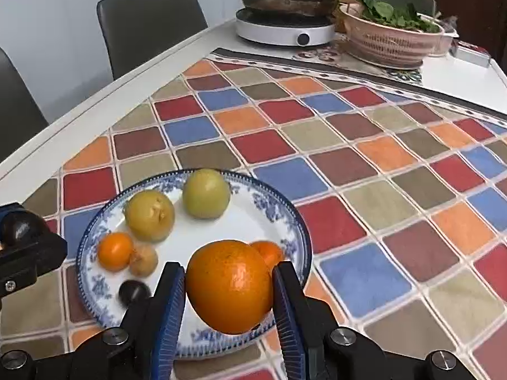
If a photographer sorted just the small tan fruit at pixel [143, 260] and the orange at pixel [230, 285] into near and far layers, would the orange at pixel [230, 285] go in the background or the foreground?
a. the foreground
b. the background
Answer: a. the foreground
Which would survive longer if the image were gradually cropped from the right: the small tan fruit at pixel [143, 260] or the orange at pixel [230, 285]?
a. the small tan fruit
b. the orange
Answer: a. the small tan fruit
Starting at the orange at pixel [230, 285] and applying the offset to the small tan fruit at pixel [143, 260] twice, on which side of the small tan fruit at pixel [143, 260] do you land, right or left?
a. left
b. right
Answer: a. left
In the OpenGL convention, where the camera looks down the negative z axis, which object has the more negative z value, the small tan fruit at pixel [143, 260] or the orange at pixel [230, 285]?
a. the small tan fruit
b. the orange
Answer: a. the small tan fruit
